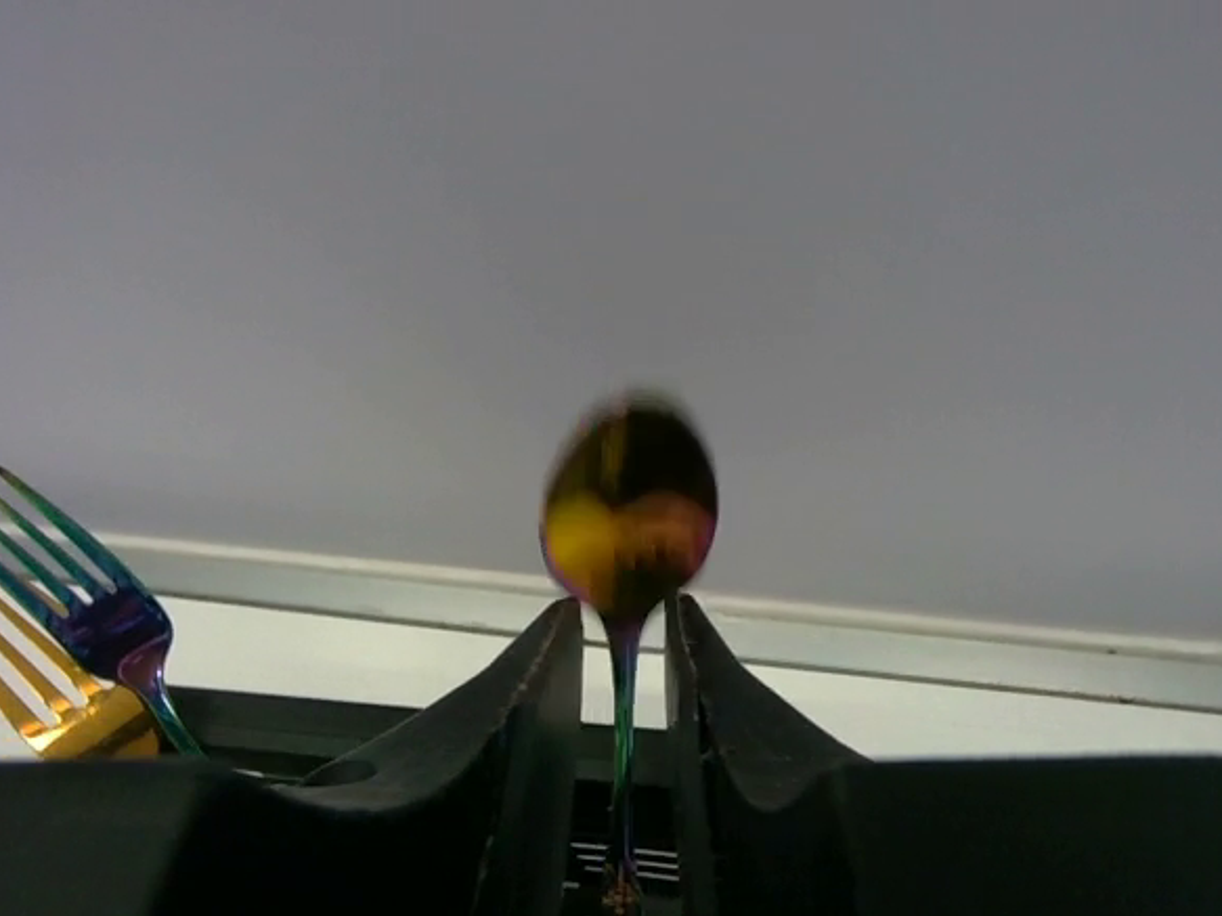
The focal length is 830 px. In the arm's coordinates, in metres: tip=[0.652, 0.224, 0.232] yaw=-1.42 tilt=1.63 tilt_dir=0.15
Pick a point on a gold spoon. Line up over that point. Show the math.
Gold spoon: pixel (631, 493)
Going straight down, the gripper lands at: (622, 616)
Error right in the picture ≈ 0.003 m
Error up in the picture ≈ 0.016 m
Picture right, in the arm's axes = (cos(yaw), sin(yaw)) = (cos(-1.42), sin(-1.42)) = (0.150, -0.989)
Picture up, in the arm's axes = (-sin(yaw), cos(yaw)) = (0.989, 0.150)
Move = error right * picture right + error up * picture up = 0.003 * (0.150, -0.989) + 0.016 * (0.989, 0.150) = (0.016, -0.001) m
Goal = tip + move = (0.652, 0.224) + (0.016, -0.001) = (0.668, 0.223) m
Distance to move = sqrt(0.016^2 + (-0.001)^2) = 0.016 m
Already lined up (within 0.02 m)? 0.016 < 0.02, so yes
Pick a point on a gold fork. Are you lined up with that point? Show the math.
Gold fork: pixel (114, 724)
Going straight down, the gripper lands at: (622, 616)
Error right in the picture ≈ -0.135 m
Error up in the picture ≈ 0.013 m, ignoring height (the point only appears below the landing spot because of the viewpoint)
Picture right, in the arm's axes = (cos(yaw), sin(yaw)) = (cos(-1.42), sin(-1.42)) = (0.150, -0.989)
Picture up, in the arm's axes = (-sin(yaw), cos(yaw)) = (0.989, 0.150)
Move = error right * picture right + error up * picture up = -0.135 * (0.150, -0.989) + 0.013 * (0.989, 0.150) = (-0.007, 0.135) m
Goal = tip + move = (0.652, 0.224) + (-0.007, 0.135) = (0.645, 0.359) m
Distance to move = sqrt((-0.007)^2 + 0.135^2) = 0.135 m
Lined up (within 0.02 m)? 0.135 >= 0.02, so no
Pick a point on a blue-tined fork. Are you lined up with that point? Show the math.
Blue-tined fork: pixel (110, 623)
Going straight down, the gripper lands at: (622, 616)
Error right in the picture ≈ -0.133 m
Error up in the picture ≈ 0.030 m
Picture right, in the arm's axes = (cos(yaw), sin(yaw)) = (cos(-1.42), sin(-1.42)) = (0.150, -0.989)
Picture up, in the arm's axes = (-sin(yaw), cos(yaw)) = (0.989, 0.150)
Move = error right * picture right + error up * picture up = -0.133 * (0.150, -0.989) + 0.030 * (0.989, 0.150) = (0.010, 0.136) m
Goal = tip + move = (0.652, 0.224) + (0.010, 0.136) = (0.662, 0.360) m
Distance to move = sqrt(0.010^2 + 0.136^2) = 0.136 m
Lined up (within 0.02 m)? 0.136 >= 0.02, so no
